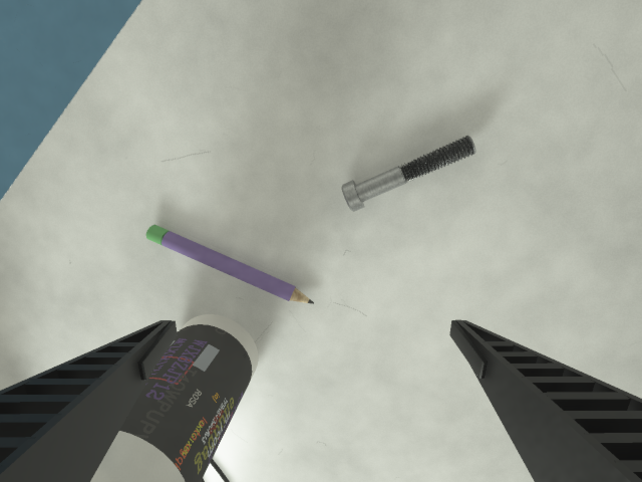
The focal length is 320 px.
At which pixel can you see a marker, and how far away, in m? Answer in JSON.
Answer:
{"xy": [226, 264], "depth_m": 0.229}

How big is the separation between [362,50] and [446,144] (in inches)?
2.88

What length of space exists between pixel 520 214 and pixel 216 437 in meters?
0.227

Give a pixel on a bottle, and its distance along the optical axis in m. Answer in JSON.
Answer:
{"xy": [184, 406], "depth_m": 0.178}

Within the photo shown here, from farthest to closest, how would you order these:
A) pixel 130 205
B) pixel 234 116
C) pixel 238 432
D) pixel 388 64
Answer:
pixel 238 432 > pixel 130 205 > pixel 234 116 > pixel 388 64

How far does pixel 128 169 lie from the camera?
229 mm

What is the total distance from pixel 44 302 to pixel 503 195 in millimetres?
367

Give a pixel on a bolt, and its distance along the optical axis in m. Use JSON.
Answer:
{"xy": [406, 173], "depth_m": 0.190}

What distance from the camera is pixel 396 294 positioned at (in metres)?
0.229

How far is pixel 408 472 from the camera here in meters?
0.276

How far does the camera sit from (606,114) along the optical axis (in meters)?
0.179

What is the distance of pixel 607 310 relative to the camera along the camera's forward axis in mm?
211

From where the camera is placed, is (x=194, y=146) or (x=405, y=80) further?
(x=194, y=146)

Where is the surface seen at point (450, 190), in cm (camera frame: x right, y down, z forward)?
(8.1, -3.2, 20.2)

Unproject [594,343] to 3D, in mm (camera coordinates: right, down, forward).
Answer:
(185, 69, 219)

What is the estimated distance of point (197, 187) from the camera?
226mm

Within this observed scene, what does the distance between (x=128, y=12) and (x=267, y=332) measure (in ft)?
3.746

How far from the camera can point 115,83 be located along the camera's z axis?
0.213 meters

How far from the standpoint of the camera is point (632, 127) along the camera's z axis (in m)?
0.179

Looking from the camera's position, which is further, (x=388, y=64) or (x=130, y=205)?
(x=130, y=205)
